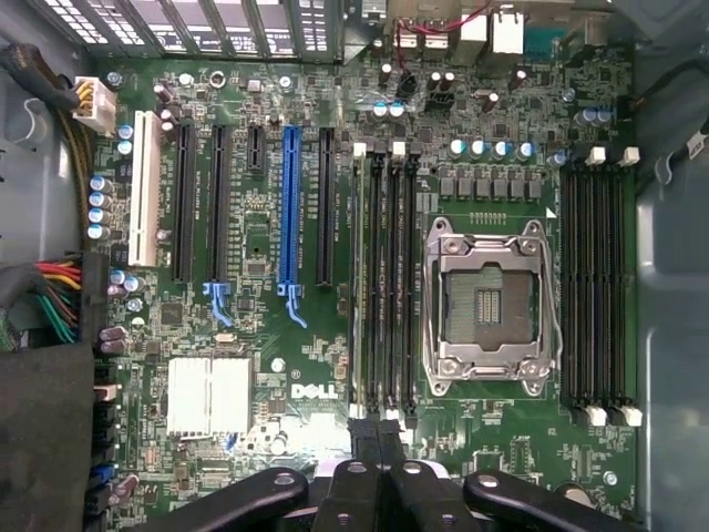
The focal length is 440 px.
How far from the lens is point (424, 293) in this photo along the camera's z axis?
0.825 feet

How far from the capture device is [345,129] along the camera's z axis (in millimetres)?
258

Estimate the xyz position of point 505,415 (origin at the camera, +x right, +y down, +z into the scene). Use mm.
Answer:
(89, 84, 253)

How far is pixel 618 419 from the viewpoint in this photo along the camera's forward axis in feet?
0.784

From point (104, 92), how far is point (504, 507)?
27.0 cm

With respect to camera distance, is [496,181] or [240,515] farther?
[496,181]

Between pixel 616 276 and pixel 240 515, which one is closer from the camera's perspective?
pixel 240 515

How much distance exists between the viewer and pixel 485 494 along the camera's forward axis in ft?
0.295

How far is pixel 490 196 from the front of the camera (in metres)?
0.259

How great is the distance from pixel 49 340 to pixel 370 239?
7.09 inches

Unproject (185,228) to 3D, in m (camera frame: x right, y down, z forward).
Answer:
(-0.096, -0.024, 0.250)

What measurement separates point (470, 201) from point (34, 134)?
8.99 inches

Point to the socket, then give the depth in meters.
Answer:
[486,300], 0.253 meters

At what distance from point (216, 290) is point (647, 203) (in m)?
0.254

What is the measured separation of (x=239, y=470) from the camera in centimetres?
24.7

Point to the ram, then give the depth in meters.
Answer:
(357, 289), 0.253 meters

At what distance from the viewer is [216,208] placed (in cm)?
24.8

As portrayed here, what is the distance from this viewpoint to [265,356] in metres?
0.250
